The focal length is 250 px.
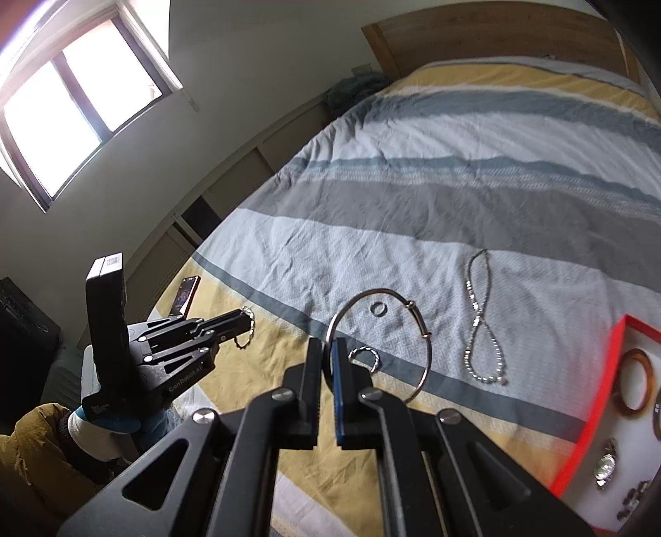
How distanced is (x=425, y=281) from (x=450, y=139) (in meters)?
0.446

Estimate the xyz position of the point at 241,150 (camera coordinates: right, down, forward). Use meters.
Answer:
(-0.490, -0.732, 1.266)

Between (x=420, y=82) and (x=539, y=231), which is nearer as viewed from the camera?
(x=539, y=231)

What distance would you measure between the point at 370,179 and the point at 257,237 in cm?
29.0

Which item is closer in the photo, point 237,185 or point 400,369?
point 400,369

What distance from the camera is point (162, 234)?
1073 millimetres

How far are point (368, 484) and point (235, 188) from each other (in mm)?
1456

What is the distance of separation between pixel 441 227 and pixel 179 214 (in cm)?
122.7

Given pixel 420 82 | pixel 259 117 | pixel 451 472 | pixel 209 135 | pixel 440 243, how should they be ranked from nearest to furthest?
1. pixel 451 472
2. pixel 440 243
3. pixel 420 82
4. pixel 209 135
5. pixel 259 117

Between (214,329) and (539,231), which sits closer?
(214,329)

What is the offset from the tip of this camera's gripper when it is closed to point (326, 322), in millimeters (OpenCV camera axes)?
(-2, 24, 217)

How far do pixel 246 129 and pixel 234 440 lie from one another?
1549 mm

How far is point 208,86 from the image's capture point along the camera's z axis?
3.189 ft

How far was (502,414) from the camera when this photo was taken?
170 millimetres

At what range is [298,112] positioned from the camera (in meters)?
1.447

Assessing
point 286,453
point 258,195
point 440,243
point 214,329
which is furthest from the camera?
point 258,195

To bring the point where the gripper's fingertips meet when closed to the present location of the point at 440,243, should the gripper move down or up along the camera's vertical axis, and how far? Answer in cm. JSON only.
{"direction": "up", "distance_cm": 8.7}

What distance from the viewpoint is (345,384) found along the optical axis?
8.5cm

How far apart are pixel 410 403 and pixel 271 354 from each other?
0.204 metres

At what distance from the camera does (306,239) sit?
0.484 m

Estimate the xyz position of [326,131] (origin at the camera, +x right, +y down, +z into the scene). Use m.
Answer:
(-0.001, -0.563, 0.856)

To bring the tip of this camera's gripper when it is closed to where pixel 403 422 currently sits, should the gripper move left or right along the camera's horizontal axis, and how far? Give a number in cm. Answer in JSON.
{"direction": "right", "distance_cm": 2.1}

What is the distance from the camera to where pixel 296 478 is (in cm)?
21.9

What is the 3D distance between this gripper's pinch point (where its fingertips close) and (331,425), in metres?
0.175

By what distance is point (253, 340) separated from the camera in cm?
37.6

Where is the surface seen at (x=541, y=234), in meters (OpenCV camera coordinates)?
(0.296, -0.060, 0.253)

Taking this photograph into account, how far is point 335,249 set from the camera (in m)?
0.432
